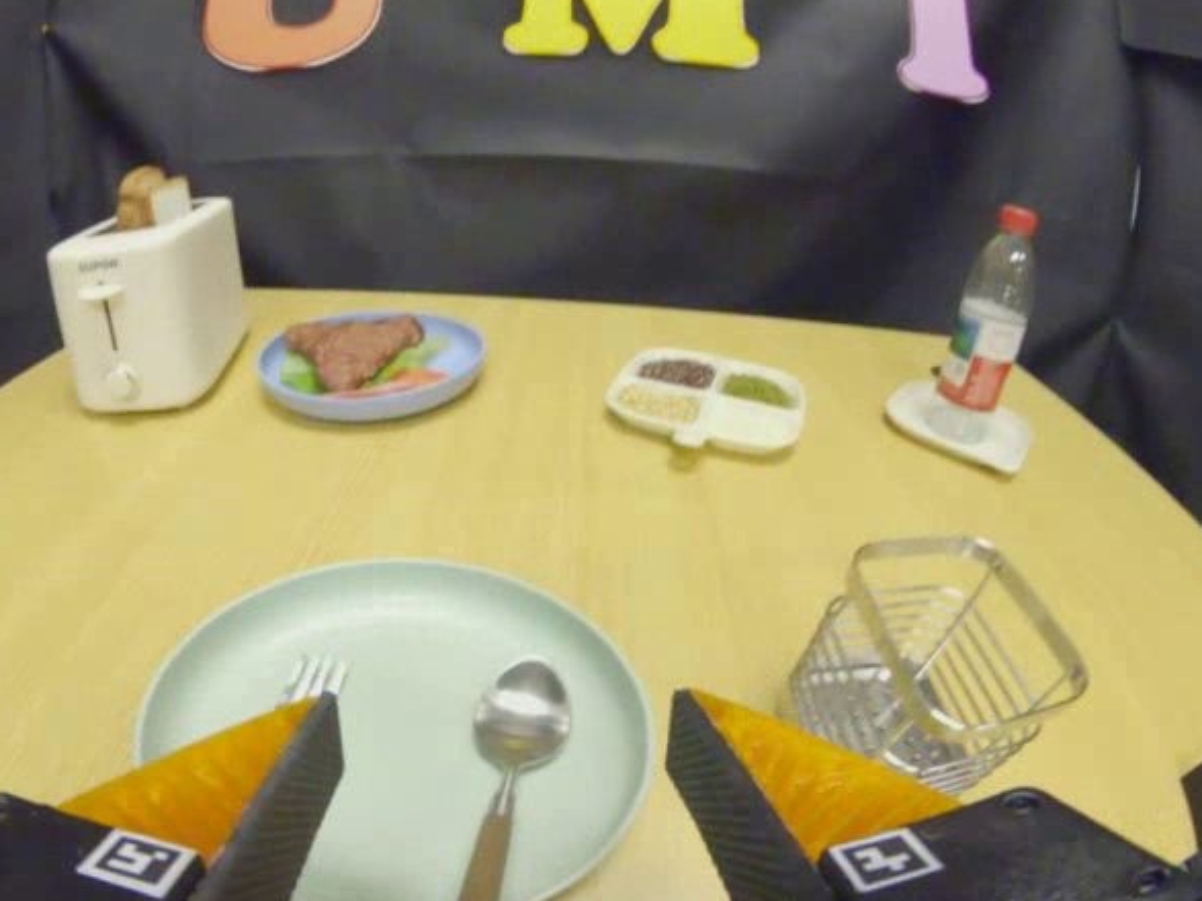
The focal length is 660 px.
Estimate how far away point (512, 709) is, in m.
0.245
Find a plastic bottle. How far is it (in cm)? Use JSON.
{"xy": [983, 330], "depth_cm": 42.7}
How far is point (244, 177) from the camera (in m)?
0.841
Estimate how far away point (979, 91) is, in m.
0.684
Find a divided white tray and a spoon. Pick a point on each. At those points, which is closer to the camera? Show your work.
Divided white tray: at (709, 400), depth ≈ 51.2 cm
Spoon: at (498, 820), depth ≈ 19.5 cm
Comparison: 19.5 < 51.2
Answer: spoon
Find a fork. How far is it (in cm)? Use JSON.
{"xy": [314, 678], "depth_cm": 25.5}
